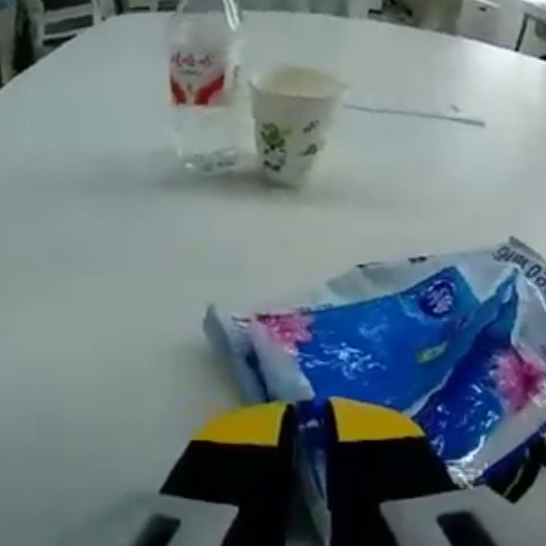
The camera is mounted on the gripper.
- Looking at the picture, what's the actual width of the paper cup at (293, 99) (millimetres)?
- 56 mm
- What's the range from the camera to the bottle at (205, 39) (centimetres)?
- 23.4 cm
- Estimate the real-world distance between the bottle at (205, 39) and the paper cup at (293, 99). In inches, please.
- 3.0 in
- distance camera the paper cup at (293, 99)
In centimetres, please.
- 25.0 cm
